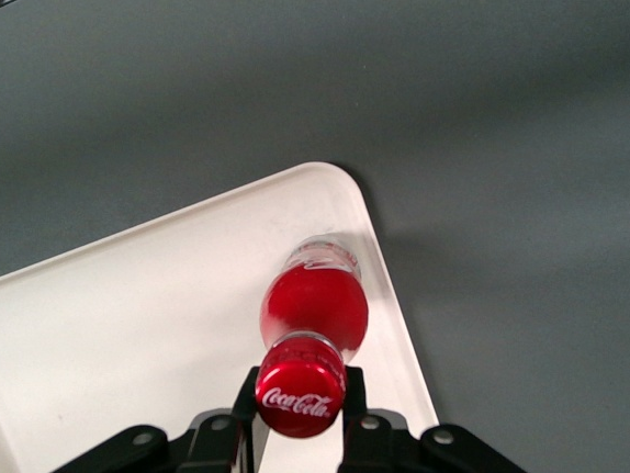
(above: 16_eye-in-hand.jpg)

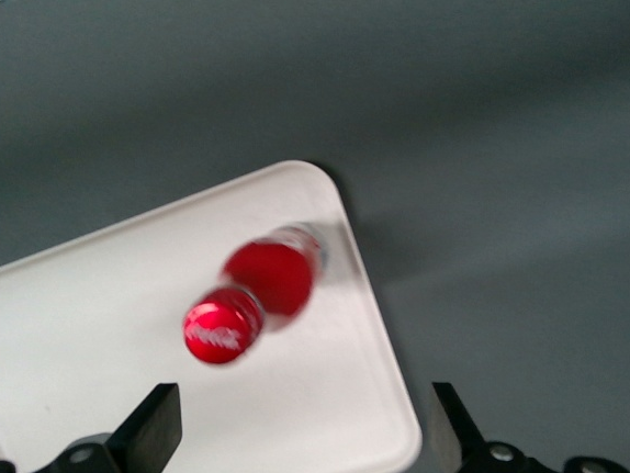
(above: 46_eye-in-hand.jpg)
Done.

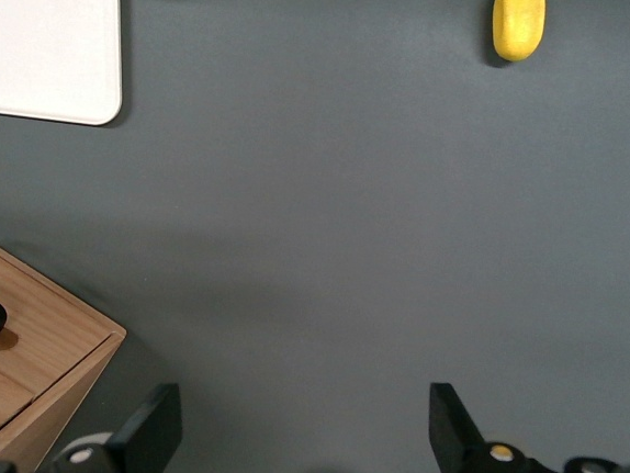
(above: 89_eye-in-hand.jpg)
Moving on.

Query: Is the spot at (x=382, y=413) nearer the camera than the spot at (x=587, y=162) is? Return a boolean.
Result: False
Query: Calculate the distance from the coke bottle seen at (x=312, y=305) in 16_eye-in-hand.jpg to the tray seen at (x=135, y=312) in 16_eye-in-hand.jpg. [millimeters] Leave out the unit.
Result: 216
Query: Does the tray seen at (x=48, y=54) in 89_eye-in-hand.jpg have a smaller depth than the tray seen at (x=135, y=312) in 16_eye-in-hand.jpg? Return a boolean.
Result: False
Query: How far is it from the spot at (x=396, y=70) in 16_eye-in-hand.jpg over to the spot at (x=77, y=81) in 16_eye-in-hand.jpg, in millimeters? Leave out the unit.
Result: 236
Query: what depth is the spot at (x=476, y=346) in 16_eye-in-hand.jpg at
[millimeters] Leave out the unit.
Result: 307
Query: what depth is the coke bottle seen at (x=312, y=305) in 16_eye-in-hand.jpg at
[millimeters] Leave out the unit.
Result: 173
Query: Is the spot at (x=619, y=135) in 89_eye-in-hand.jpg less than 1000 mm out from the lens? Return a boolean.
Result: True
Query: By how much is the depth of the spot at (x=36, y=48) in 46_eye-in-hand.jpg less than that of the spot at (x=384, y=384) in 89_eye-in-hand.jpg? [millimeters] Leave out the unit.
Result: 267
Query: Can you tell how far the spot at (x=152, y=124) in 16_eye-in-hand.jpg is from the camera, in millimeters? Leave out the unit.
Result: 318
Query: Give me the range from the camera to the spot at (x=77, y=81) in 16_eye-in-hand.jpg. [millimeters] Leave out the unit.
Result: 321
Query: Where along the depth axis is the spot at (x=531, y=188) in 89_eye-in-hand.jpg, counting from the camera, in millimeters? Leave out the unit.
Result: 518
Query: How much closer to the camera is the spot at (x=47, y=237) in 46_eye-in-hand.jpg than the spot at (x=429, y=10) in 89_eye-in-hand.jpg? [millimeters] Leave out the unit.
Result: 122
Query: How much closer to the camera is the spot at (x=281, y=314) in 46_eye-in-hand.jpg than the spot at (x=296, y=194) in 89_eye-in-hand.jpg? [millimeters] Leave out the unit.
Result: 308
